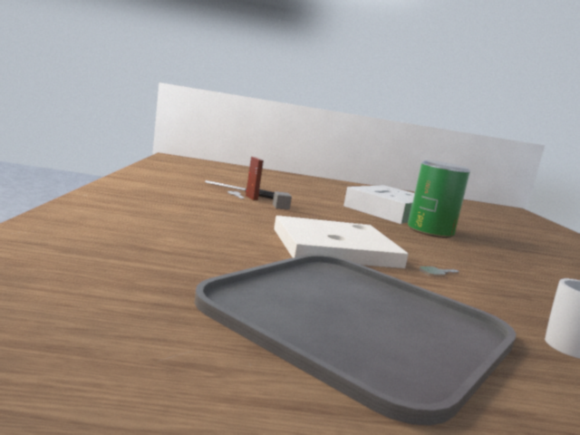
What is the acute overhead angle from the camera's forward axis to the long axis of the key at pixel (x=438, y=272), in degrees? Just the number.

66

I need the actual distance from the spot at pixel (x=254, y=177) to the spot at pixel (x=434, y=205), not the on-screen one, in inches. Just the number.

11.3

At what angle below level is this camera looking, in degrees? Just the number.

13

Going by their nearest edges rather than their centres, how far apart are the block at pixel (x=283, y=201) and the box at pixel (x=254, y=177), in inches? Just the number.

1.2

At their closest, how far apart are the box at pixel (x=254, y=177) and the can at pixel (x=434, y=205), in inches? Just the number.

9.7

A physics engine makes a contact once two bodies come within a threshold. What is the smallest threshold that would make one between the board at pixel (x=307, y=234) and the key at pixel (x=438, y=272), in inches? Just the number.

0.7

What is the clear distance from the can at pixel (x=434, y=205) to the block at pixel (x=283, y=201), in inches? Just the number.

7.5

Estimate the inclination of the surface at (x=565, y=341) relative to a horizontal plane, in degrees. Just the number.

86

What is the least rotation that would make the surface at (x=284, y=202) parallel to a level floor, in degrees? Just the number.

90

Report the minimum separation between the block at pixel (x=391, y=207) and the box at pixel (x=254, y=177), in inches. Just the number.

6.6

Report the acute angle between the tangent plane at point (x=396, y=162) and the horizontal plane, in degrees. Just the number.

90

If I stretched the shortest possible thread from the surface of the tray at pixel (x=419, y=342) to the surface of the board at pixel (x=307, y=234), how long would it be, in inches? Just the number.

0.2

